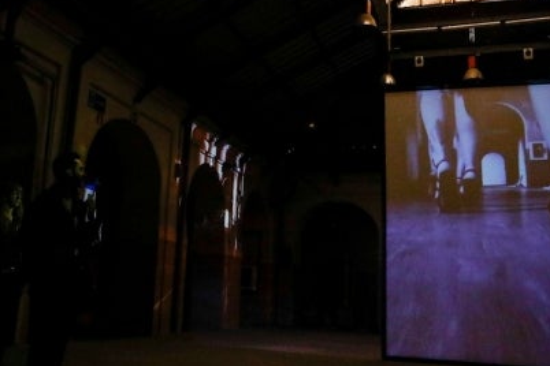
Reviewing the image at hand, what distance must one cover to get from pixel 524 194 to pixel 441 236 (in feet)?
3.98

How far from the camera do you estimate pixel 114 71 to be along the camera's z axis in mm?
10206

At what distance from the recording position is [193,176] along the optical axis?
1357cm

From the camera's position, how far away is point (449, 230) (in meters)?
8.81

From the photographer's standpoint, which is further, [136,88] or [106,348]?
[136,88]

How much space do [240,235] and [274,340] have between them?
13.2 feet

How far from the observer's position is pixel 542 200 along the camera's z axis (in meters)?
8.44

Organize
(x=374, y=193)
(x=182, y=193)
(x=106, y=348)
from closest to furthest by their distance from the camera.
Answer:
(x=106, y=348) → (x=182, y=193) → (x=374, y=193)

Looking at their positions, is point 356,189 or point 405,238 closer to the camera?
point 405,238

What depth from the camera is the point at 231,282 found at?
15.3 m

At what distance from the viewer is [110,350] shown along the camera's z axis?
8225mm

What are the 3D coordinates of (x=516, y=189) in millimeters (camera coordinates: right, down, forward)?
(3204, 64, 8545)

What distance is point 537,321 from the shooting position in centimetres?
830

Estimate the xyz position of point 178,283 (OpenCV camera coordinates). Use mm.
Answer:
(-1932, 1995, 12277)

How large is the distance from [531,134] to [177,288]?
23.2 ft

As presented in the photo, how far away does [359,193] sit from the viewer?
1887cm

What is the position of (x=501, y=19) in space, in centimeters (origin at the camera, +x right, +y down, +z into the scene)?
(413, -300, 1142)

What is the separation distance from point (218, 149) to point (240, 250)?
279 cm

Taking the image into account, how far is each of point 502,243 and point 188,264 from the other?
22.1ft

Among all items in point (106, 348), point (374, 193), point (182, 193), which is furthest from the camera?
point (374, 193)

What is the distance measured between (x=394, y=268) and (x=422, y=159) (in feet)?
5.26

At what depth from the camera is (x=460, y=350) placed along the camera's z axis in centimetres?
855

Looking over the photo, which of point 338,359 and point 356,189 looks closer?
point 338,359
